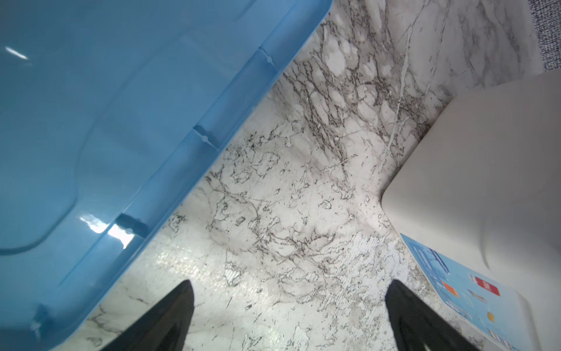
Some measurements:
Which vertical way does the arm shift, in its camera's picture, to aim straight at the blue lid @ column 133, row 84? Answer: up
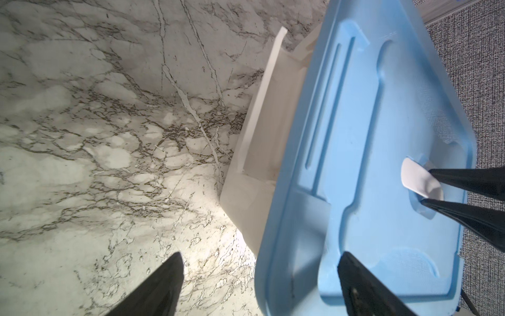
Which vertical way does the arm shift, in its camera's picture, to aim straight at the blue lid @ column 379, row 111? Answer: up
